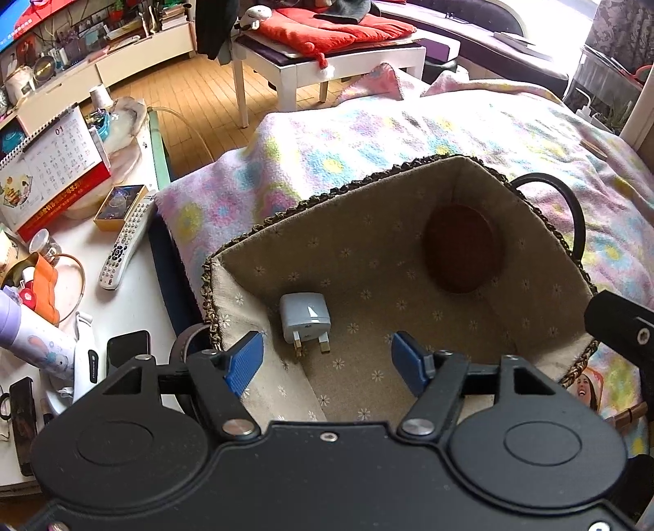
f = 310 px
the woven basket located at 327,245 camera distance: 23.2 centimeters
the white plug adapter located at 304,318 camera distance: 22.6 centimeters
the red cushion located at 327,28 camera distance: 58.2 centimeters
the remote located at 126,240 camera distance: 39.2 centimeters
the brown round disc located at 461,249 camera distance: 23.4 centimeters
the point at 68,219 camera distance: 45.6 centimeters
